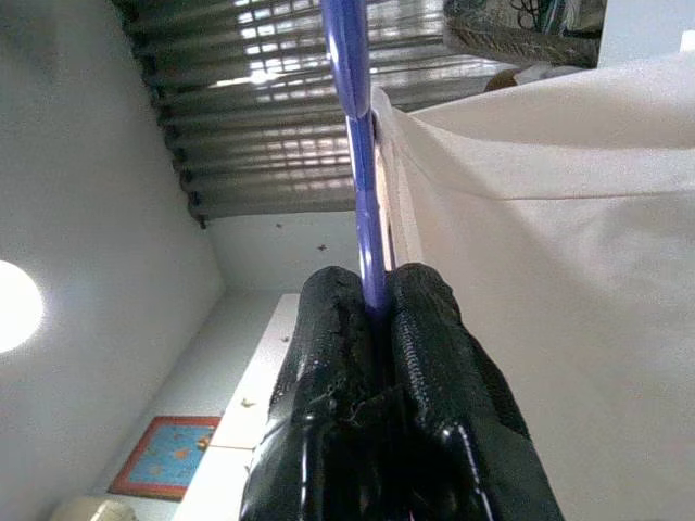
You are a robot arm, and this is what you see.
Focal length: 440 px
camera depth of the spot at (x=489, y=190):
18 cm
distance from camera to the spot at (x=308, y=301):
8 cm
range to the spot at (x=333, y=17):
7 cm
estimated depth of the spot at (x=270, y=423):
6 cm
the spot at (x=366, y=405) depth (from camera):
6 cm
the spot at (x=403, y=370) depth (from camera):
7 cm
depth at the spot at (x=390, y=289):
8 cm
